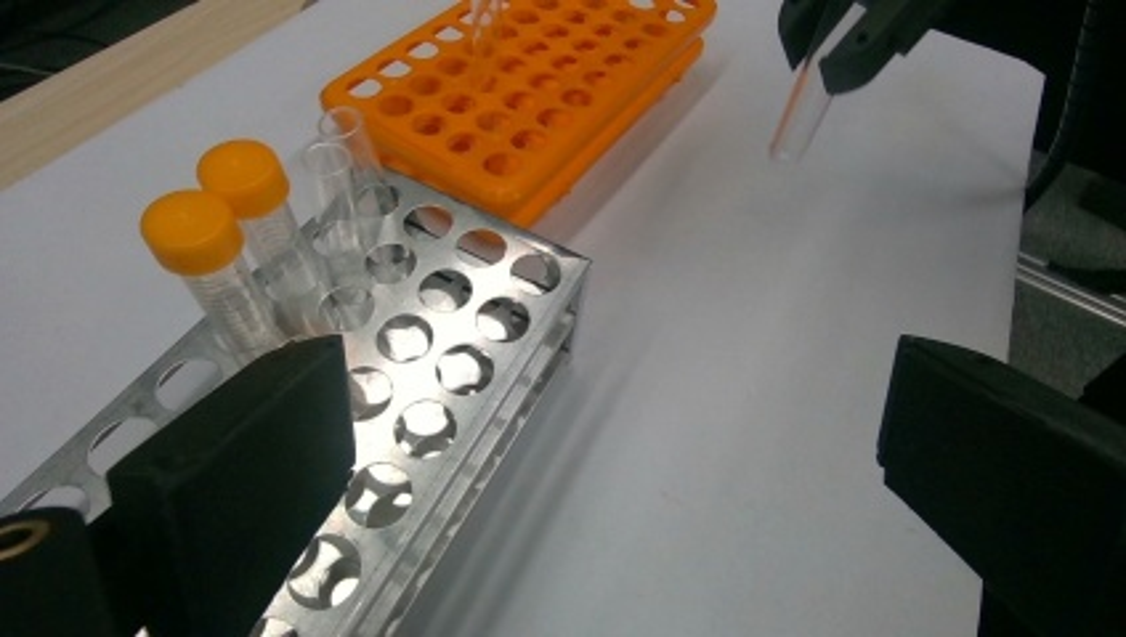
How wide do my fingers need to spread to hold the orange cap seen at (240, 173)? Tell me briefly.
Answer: Approximately 22 millimetres.
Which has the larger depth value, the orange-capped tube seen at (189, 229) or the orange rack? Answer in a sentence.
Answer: The orange rack is the farther one.
